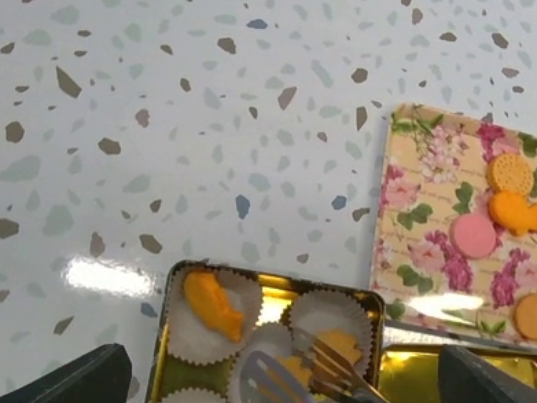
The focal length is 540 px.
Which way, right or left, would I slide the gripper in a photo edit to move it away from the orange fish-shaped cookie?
right
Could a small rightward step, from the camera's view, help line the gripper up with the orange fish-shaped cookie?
no
